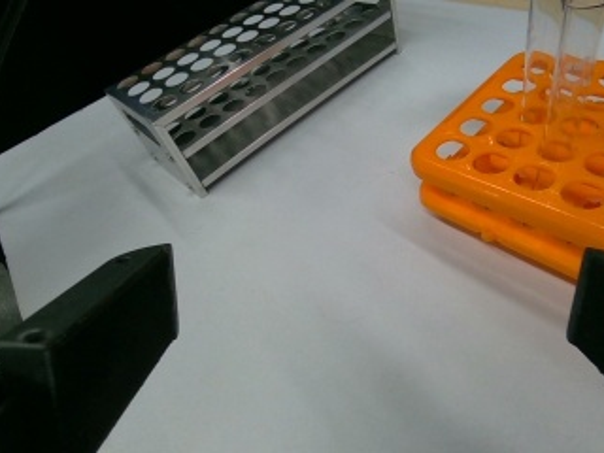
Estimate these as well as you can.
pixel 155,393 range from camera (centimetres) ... 22.8
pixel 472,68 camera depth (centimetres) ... 34.5
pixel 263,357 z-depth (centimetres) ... 22.3
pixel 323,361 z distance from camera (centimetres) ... 21.0
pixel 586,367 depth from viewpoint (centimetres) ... 16.8
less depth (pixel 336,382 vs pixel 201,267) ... pixel 336,382
